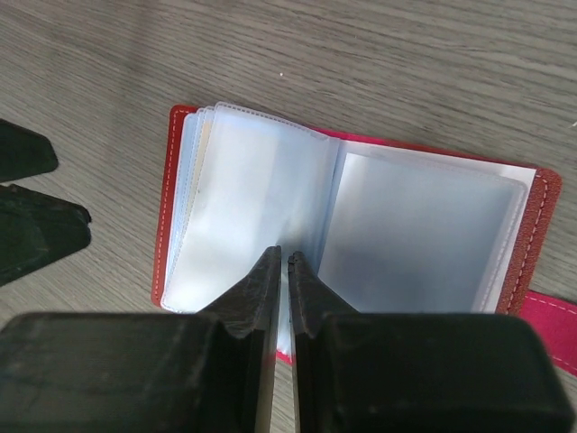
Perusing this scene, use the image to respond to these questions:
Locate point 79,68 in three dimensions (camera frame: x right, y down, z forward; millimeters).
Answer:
(-119, -84, 198)

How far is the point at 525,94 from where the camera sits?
0.377ft

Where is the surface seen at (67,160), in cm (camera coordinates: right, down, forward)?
(-13.4, -3.4, 21.0)

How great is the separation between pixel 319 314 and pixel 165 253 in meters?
0.125

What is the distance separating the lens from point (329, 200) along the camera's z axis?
14.1 cm

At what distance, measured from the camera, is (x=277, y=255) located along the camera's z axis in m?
0.137

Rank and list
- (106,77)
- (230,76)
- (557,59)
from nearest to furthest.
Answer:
(557,59) → (230,76) → (106,77)

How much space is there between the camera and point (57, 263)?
224 mm

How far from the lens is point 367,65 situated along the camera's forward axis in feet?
0.441

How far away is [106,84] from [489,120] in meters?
0.187

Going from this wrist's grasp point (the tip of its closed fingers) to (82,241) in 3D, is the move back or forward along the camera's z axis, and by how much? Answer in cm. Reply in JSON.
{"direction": "back", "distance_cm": 4.2}

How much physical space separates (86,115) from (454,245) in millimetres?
202

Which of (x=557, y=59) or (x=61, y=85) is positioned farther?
(x=61, y=85)

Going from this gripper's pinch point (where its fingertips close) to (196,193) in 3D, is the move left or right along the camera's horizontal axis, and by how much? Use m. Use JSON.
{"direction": "left", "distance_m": 0.041}

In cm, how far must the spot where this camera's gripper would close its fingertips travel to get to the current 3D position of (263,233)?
1.4

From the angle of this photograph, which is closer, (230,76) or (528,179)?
(528,179)

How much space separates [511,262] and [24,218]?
150 mm

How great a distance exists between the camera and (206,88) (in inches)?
6.49

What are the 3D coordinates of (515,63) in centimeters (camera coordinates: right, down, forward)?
(7.4, -5.0, 11.5)

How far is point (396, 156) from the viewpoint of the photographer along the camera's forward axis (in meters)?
0.129

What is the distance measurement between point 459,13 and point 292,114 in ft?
0.227

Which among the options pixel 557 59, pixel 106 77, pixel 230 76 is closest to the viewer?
pixel 557 59

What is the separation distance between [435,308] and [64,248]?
0.412 ft

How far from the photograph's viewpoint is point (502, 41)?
0.116m

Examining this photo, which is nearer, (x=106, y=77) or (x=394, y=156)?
(x=394, y=156)

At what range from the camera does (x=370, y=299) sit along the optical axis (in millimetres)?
138

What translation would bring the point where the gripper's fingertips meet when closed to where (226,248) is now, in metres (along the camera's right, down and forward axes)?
(-0.026, -0.003, 0.010)
